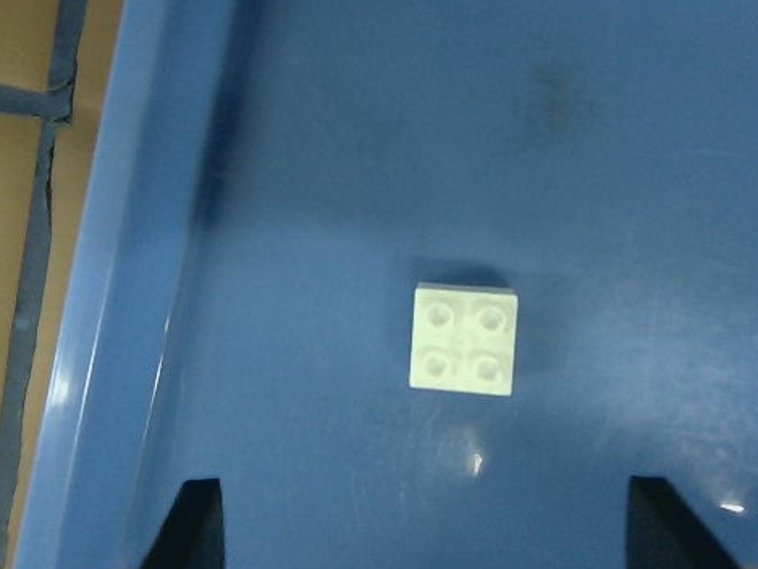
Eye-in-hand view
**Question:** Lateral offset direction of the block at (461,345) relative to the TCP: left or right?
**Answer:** right

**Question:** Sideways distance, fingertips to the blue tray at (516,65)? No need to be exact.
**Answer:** right by 0.04 m

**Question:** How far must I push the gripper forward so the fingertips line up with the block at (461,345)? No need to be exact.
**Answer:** ~0.09 m

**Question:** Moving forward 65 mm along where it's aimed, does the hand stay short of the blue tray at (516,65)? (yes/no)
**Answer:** yes

